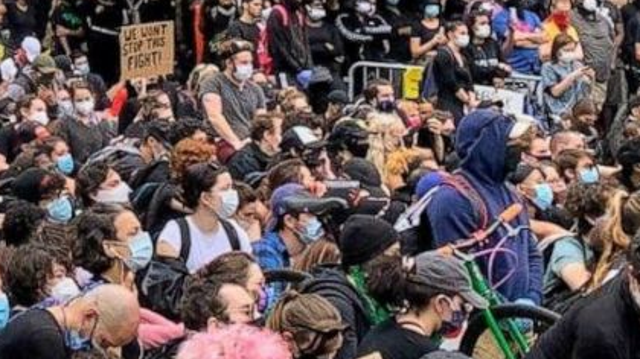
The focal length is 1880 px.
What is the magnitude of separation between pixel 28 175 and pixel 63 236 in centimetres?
274

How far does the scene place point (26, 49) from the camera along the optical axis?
20.7m

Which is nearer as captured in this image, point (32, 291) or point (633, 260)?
point (633, 260)

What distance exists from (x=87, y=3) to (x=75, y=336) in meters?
15.7

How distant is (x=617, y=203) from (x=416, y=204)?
1.36 meters

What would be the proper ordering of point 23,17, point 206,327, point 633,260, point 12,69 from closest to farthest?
point 633,260 < point 206,327 < point 12,69 < point 23,17

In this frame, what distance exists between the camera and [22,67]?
65.6 ft

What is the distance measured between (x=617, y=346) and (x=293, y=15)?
45.3 ft

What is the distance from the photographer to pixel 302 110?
15.0 m

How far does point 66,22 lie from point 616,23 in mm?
6528

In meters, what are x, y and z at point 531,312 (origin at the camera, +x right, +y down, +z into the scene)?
(0.87, 0.55, 7.76)

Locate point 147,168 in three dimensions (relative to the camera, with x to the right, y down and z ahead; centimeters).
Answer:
(-110, -7, 1202)

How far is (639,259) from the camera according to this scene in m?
6.06

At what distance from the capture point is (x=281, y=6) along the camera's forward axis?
19.3 metres

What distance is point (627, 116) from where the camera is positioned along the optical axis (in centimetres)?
1728

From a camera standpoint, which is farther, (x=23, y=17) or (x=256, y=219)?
(x=23, y=17)

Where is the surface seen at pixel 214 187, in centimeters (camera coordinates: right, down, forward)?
(-55, 4, 981)

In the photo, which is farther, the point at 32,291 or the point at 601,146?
the point at 601,146

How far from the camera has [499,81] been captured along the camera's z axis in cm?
1955

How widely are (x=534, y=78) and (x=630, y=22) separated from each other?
2.21 metres

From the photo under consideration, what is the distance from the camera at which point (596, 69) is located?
2176cm

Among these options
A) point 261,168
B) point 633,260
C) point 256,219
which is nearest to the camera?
point 633,260

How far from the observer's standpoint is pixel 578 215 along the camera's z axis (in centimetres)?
962
